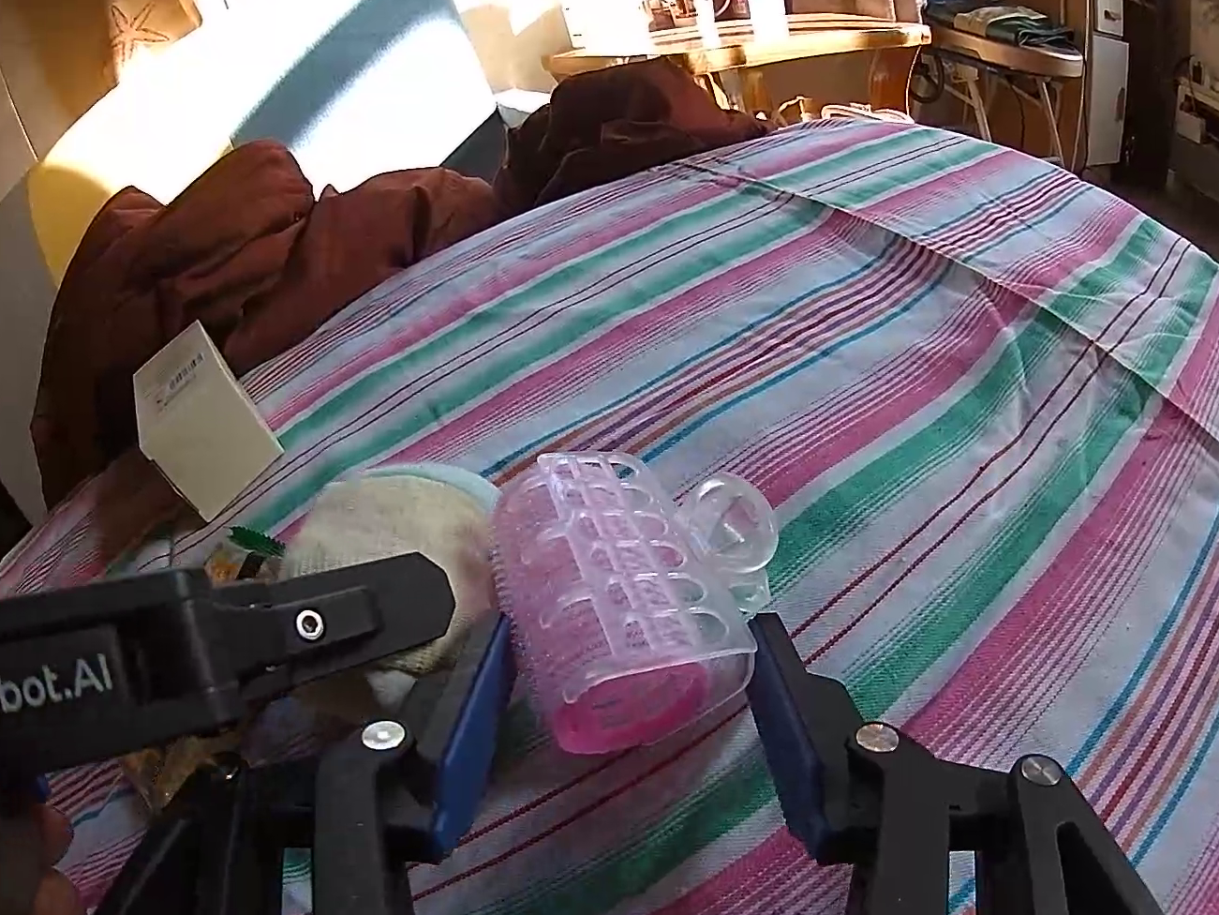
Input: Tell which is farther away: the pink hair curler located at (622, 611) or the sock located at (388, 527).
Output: the sock
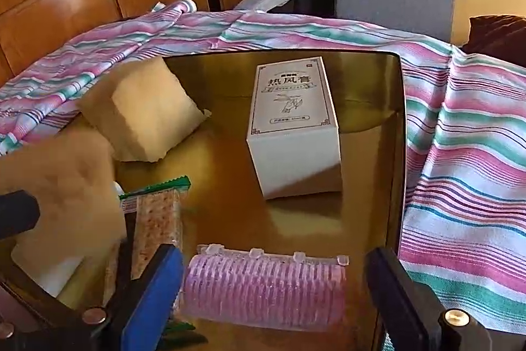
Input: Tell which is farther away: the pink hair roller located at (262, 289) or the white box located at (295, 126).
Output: the white box
